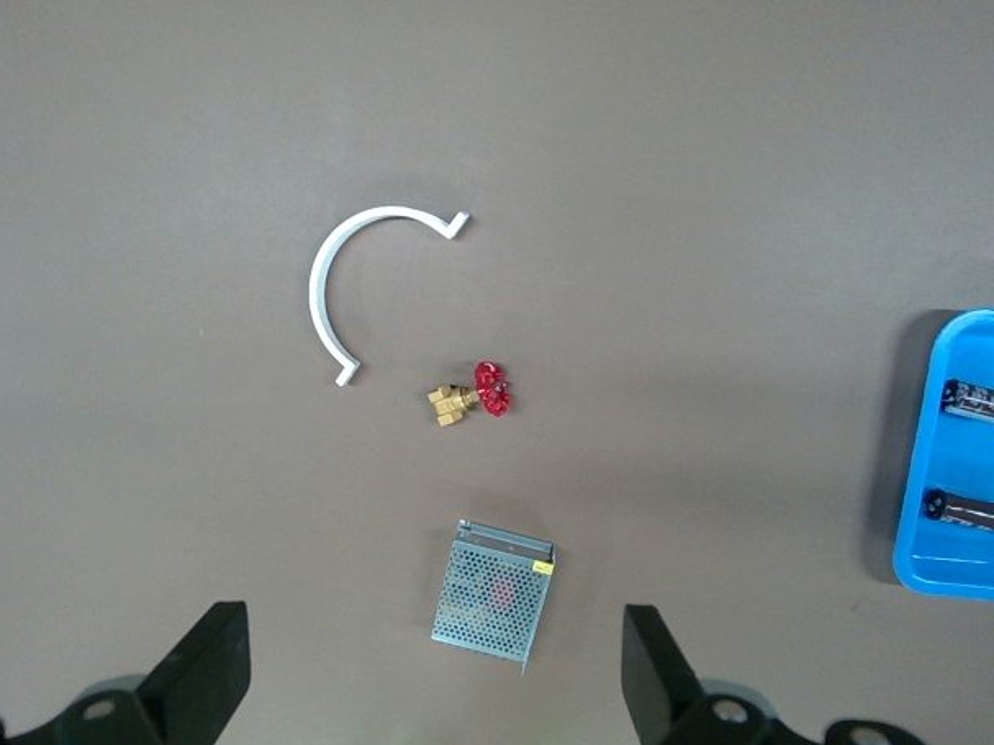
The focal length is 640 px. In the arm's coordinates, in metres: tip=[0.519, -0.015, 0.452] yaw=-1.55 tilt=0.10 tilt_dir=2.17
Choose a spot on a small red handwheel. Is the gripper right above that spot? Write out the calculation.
Small red handwheel: at (490, 377)
Going straight down, the gripper lands at: (505, 400)
Gap right in the picture ~ -0.013 m
Gap up in the picture ~ 0.021 m
Picture right, in the arm's axes = (cos(yaw), sin(yaw)) = (cos(-1.55), sin(-1.55)) = (0.021, -1.000)
Picture up, in the arm's axes = (-sin(yaw), cos(yaw)) = (1.000, 0.021)
Move = gap right * picture right + gap up * picture up = -0.013 * (0.021, -1.000) + 0.021 * (1.000, 0.021) = (0.021, 0.013) m
New position = tip + move = (0.519, -0.015) + (0.021, 0.013) = (0.540, -0.002) m
Length of the move = sqrt(0.021**2 + 0.013**2) = 0.025 m
Lined up (within 0.02 m)? 0.025 >= 0.02, so no
